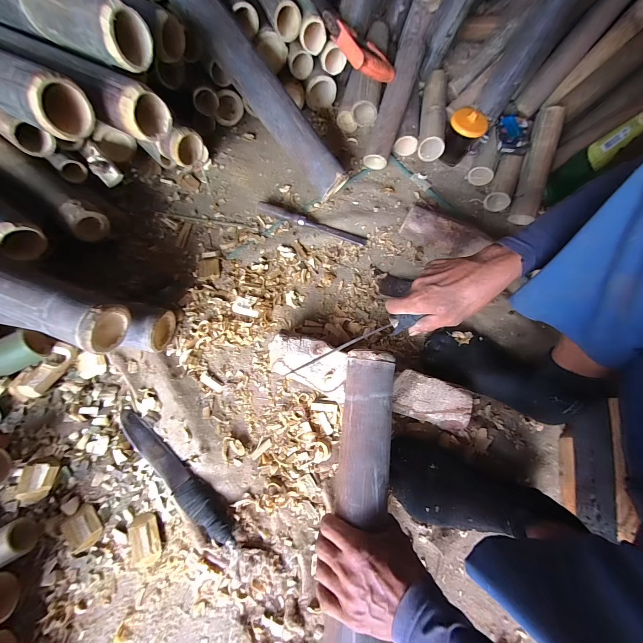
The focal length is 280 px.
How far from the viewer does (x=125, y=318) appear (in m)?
0.40

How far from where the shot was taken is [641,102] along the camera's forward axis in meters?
0.53

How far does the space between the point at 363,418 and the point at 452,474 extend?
0.18 meters

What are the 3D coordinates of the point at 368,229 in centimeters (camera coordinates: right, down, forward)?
(10.1, -19.6, 59.3)

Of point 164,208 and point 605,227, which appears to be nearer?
point 605,227

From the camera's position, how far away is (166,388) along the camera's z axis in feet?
1.54

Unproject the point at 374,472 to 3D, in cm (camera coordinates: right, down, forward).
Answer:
(6.8, 19.4, 35.9)

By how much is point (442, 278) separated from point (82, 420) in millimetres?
595

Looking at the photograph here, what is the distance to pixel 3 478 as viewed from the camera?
1.369ft

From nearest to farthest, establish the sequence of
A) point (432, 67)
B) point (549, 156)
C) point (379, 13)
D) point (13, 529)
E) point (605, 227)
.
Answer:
point (605, 227), point (13, 529), point (549, 156), point (432, 67), point (379, 13)

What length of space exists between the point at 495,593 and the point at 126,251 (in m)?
0.72

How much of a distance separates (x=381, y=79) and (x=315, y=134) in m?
0.21

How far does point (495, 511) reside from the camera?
0.39 m

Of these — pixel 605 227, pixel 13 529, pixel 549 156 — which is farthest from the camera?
pixel 549 156

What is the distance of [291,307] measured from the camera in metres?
0.54

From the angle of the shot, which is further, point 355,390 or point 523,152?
point 523,152

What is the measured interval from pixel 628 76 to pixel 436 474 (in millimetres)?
878

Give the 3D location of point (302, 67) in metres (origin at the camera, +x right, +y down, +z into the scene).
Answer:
(-0.043, -0.571, 0.627)

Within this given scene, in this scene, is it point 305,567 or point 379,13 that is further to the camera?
point 379,13

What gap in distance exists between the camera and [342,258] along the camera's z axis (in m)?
0.58

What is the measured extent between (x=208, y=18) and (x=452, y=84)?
581 millimetres

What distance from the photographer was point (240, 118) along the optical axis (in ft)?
2.23

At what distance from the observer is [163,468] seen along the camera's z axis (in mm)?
431
